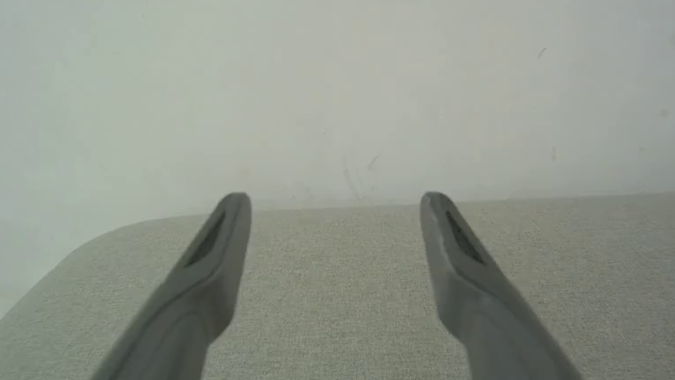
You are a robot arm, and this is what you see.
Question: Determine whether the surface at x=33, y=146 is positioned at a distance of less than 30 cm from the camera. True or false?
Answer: false

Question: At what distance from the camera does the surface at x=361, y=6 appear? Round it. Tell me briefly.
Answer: Roughly 47 cm from the viewpoint.

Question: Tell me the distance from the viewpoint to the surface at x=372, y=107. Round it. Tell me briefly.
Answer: Looks like 54 cm.

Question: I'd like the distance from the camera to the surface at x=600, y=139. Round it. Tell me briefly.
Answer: Roughly 54 cm from the viewpoint.

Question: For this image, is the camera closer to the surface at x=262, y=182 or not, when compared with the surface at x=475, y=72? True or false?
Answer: false

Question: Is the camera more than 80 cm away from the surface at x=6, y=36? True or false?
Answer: false

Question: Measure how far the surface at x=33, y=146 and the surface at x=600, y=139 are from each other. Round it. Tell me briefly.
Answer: roughly 76 cm

